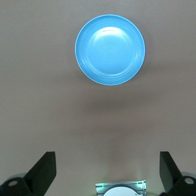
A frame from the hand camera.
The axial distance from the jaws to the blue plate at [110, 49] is 365 mm.
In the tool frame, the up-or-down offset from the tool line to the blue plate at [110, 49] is 145 mm up.
